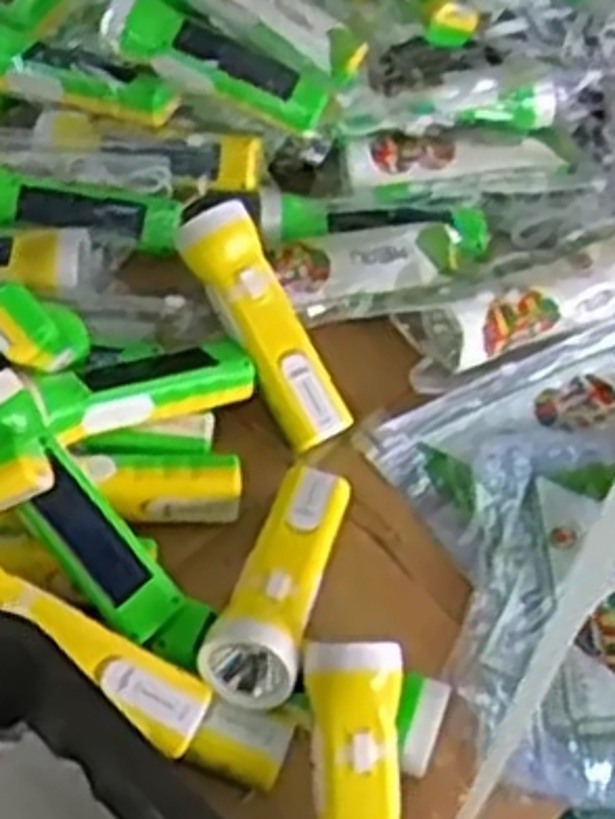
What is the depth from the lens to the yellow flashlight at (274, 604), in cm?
79.3
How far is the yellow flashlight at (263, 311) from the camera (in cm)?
88.3
